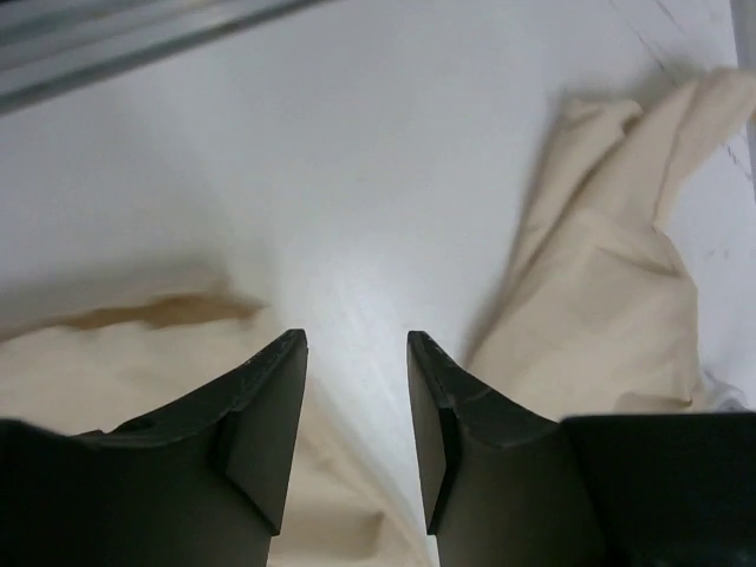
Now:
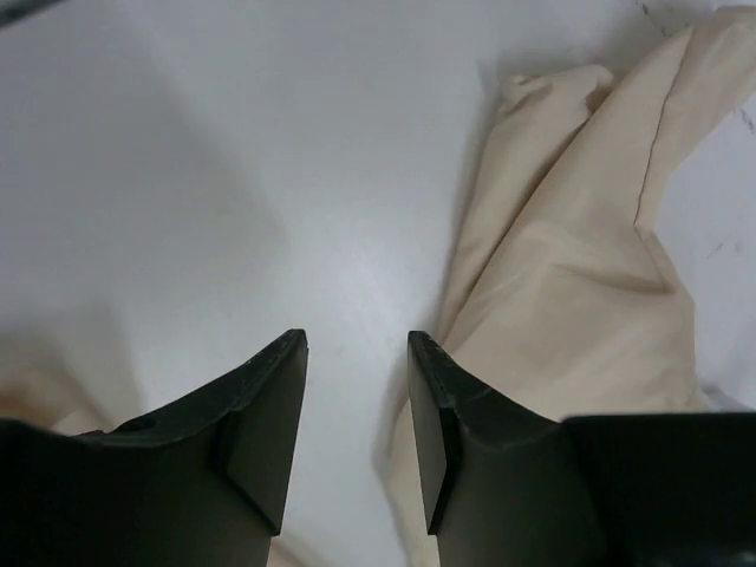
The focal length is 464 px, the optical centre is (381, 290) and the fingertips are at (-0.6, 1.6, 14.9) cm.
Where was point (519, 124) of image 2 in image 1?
[576, 137]
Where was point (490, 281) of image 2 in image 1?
[550, 253]
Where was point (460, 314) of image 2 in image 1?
[524, 279]
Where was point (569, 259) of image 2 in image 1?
[607, 243]
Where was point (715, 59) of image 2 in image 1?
[714, 101]
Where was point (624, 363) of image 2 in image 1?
[644, 331]
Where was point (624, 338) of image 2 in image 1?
[644, 310]
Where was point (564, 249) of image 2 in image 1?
[603, 234]
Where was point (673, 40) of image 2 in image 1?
[683, 88]
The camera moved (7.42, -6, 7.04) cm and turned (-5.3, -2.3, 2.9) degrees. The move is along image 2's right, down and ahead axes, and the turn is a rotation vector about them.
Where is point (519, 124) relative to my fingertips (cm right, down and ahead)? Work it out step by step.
In image 1: (576, 137)
Lens distortion: small
Corrected for the turn = (576, 137) rotated by (5.3, 2.3, -2.9) degrees = (597, 74)
Disparity in x = 597 - 519 = 78 px
Pixels from centre = 597 - 381 = 216 px
Depth = (focal length * move right - pixels from centre * move ahead) / disparity = (464 * 7.42 - 216 * 7.04) / 78 = (3442.88 - 1520.64) / 78 = 1922.24 / 78 = 24.6 cm
Right of the camera = (x - centre x) * depth / focal length = (519 - 381) * 24.6 / 464 = 7.3 cm
Down from the camera = (y - centre y) * depth / focal length = (124 - 290) * 24.6 / 464 = -8.8 cm
From the fingertips = (right, down, depth) - fingertips = (7.3, -8.8, 24.6) - (-0.6, 1.6, 14.9) = (7.9, -10.4, 9.7) cm
If I closed now, would that point be between the fingertips? no
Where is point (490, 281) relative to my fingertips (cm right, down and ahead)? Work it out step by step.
In image 1: (550, 253)
Lens distortion: small
Corrected for the turn = (550, 253) rotated by (5.3, 2.3, -2.9) degrees = (570, 199)
Disparity in y = 199 - 281 = -82 px
Pixels from centre = 199 - 290 = -91 px
Depth = (focal length * move down - pixels from centre * move ahead) / disparity = (464 * (-6) - (-91) * 7.04) / (-82) = (-2784 - (-640.64)) / (-82) = -2143.36 / (-82) = 26.1 cm
Right of the camera = (x - centre x) * depth / focal length = (490 - 381) * 26.1 / 464 = 6.1 cm
Down from the camera = (y - centre y) * depth / focal length = (281 - 290) * 26.1 / 464 = -0.5 cm
From the fingertips = (right, down, depth) - fingertips = (6.1, -0.5, 26.1) - (-0.6, 1.6, 14.9) = (6.7, -2.1, 11.2) cm
If I closed now, would that point be between the fingertips? no
